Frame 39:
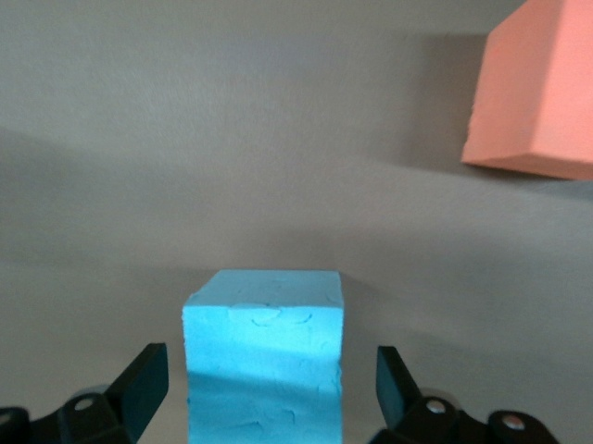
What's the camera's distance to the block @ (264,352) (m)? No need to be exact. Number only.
0.13
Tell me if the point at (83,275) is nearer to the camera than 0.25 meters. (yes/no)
Yes
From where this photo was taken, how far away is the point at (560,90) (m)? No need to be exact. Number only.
0.12
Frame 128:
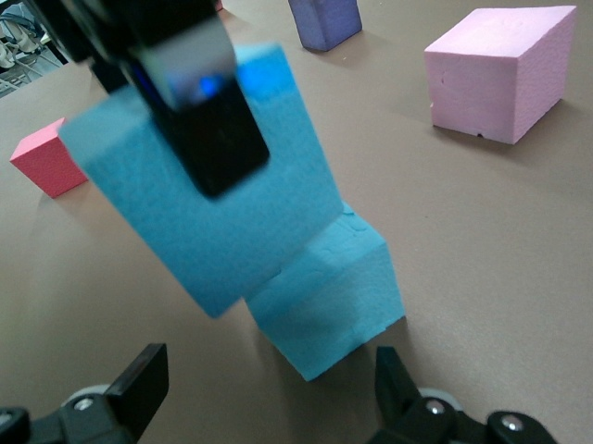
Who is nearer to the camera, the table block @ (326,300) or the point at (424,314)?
table block @ (326,300)
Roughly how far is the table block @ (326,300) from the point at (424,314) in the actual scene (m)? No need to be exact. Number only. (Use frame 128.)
0.06
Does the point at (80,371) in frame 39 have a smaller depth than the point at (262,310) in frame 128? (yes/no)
No
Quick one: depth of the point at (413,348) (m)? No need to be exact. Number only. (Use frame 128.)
0.17
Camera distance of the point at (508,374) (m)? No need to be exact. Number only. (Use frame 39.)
0.19
